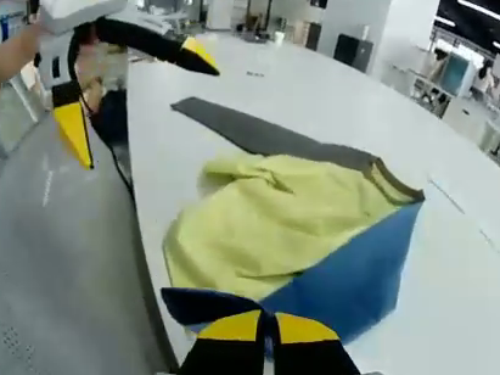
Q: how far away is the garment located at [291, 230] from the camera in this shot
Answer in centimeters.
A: 32.7 cm
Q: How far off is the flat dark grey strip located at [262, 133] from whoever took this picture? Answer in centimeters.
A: 52.3 cm
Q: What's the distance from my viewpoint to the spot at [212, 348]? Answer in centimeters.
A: 7.2 cm
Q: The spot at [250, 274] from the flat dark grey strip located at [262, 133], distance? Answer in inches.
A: 12.9 in
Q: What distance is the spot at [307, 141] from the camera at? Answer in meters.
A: 0.515 m
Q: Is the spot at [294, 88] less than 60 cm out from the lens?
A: no
